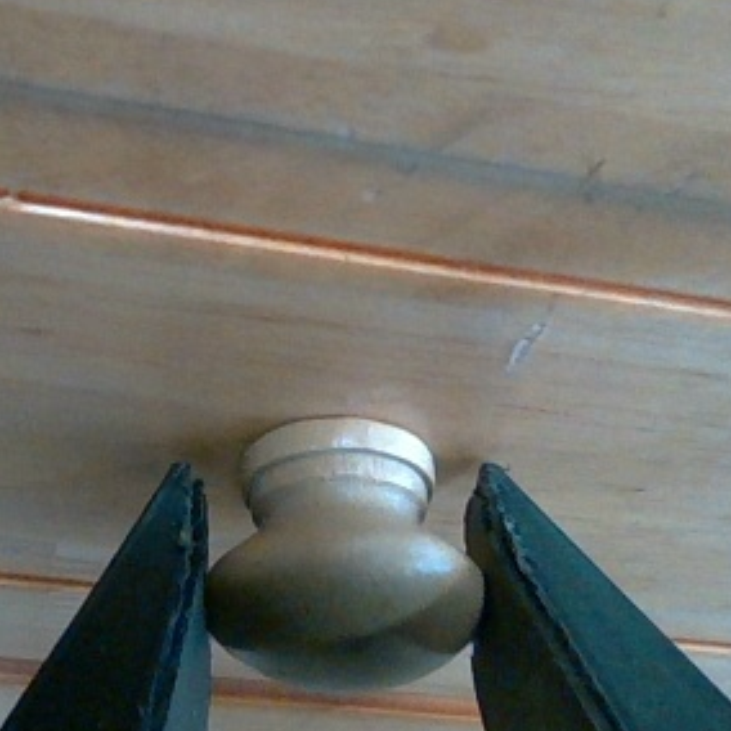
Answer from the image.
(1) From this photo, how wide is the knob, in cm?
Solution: 2.1 cm
